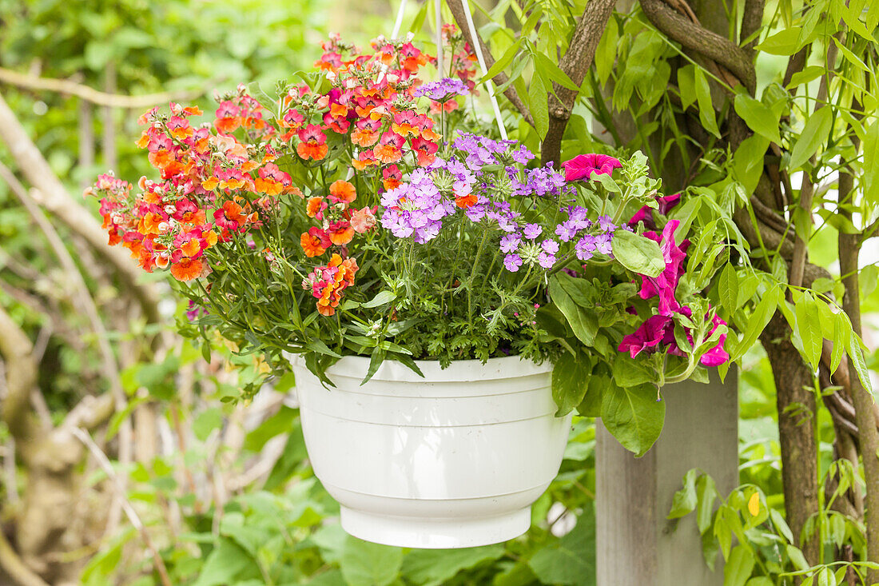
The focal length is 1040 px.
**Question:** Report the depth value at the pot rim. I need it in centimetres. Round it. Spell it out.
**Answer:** Ninety-two centimetres

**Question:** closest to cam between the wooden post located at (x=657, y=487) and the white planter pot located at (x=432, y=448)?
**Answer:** The white planter pot

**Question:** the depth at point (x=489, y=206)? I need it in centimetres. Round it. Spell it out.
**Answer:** Ninety centimetres

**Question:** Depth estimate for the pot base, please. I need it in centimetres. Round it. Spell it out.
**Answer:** Ninety-seven centimetres

